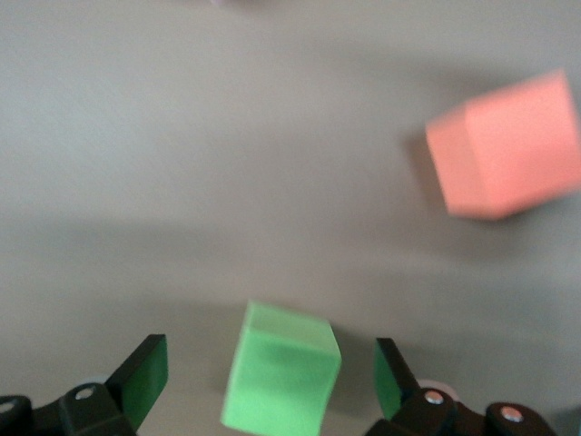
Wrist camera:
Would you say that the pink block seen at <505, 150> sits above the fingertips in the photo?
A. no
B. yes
B
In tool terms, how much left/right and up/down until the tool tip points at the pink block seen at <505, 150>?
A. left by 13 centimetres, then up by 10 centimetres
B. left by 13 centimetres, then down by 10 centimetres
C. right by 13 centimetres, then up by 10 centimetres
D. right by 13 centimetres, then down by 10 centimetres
C
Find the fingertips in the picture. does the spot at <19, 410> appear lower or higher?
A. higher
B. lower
B
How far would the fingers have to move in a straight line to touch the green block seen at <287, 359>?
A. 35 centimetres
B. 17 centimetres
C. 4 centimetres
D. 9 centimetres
C
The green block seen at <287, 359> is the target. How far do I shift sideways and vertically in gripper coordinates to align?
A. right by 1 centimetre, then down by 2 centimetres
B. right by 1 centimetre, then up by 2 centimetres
A
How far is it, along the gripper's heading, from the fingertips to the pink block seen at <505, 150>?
4 centimetres
